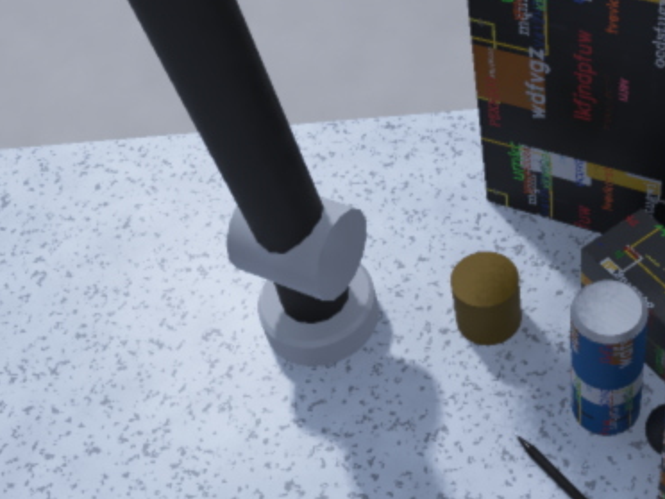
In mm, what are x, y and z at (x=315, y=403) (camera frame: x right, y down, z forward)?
(-13, 122, 882)

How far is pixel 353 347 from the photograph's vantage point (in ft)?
2.933

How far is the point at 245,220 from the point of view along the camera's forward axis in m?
0.800

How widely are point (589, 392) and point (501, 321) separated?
0.364 feet

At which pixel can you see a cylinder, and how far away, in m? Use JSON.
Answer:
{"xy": [487, 297], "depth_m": 0.848}

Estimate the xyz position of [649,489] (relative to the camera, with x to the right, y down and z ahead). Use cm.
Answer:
(23.2, 17.6, 78.4)

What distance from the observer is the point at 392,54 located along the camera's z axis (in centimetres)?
246.3

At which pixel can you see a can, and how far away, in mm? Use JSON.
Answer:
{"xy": [606, 356], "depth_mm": 728}

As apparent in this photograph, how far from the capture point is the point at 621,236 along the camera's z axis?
0.838 m

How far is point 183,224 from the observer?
3.371 feet

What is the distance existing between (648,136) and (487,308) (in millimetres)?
184

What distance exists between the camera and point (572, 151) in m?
0.871

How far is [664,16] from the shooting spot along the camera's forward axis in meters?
0.719

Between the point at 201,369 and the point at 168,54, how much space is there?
0.354m

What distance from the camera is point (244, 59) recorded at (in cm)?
65.7
